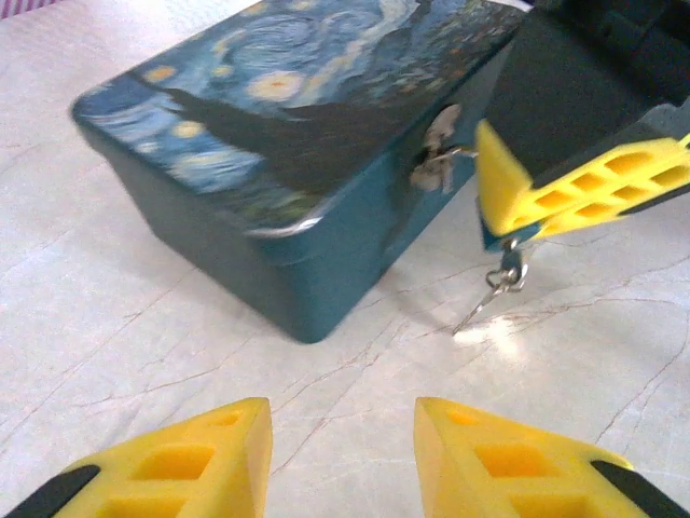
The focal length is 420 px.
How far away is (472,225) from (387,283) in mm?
56

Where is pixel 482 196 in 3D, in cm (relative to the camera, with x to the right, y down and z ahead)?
(5.3, -2.3, 15.5)

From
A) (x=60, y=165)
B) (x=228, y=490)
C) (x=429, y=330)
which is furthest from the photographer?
(x=60, y=165)

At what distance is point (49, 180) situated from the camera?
0.27 metres

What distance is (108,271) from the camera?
0.21 m

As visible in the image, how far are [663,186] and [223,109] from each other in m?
0.15

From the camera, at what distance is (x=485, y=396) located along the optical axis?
161 millimetres

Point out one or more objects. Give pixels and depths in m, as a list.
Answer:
- tin (291, 140): 0.149 m

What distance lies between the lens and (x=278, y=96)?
0.17 meters

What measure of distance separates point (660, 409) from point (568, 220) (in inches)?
3.10

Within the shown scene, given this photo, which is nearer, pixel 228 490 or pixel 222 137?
pixel 228 490

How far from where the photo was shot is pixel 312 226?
128mm

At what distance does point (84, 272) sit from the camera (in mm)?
216

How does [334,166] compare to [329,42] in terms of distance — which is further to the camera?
[329,42]

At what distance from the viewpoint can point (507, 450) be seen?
0.237 feet

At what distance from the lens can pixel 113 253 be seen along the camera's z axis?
0.729 feet

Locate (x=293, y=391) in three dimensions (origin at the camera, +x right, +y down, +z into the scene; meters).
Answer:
(-0.018, 0.052, 0.168)

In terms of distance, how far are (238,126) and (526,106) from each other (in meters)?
0.10
